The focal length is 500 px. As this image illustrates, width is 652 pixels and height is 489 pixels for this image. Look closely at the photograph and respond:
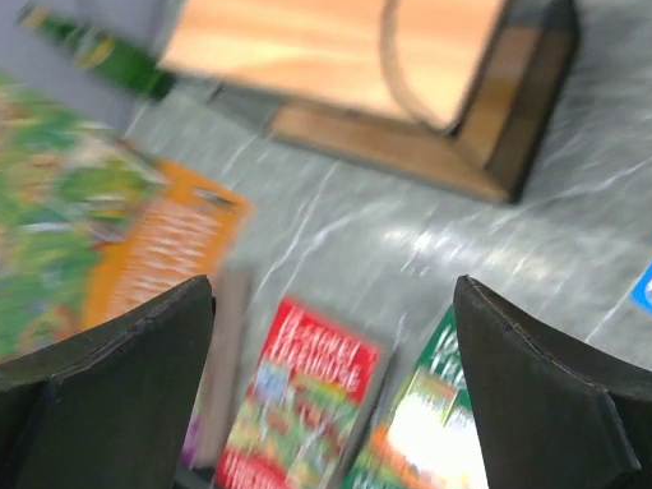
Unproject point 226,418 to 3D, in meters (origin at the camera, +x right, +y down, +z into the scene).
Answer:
(-0.106, 0.185, 0.543)

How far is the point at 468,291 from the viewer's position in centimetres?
13.1

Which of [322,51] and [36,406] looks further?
[322,51]

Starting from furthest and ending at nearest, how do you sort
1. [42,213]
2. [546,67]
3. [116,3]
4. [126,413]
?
[116,3]
[546,67]
[42,213]
[126,413]

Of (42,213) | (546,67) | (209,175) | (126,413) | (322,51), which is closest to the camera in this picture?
(126,413)

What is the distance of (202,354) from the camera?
14.2 centimetres

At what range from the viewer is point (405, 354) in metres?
0.447

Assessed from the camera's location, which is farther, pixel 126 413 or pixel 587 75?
pixel 587 75

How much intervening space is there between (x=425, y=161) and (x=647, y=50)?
0.197 meters

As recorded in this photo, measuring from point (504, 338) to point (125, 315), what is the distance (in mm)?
81

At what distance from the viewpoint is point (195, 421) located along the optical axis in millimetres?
519

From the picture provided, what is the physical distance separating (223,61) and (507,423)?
1.196ft

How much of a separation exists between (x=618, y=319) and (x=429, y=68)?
0.762 ft

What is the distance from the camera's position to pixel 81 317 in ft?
0.799

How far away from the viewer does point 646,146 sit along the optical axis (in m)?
0.366

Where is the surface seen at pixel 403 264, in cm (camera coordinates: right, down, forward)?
(7.2, 1.9, 46.2)

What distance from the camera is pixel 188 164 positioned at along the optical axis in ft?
2.145

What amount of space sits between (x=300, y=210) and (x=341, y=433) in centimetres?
22.8

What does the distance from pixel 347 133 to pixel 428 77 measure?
0.732 ft

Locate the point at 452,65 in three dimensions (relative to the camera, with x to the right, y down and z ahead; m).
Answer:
(0.073, -0.103, 0.282)

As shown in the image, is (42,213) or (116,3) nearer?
(42,213)

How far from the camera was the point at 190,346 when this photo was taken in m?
0.131

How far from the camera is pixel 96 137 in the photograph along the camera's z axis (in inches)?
8.83
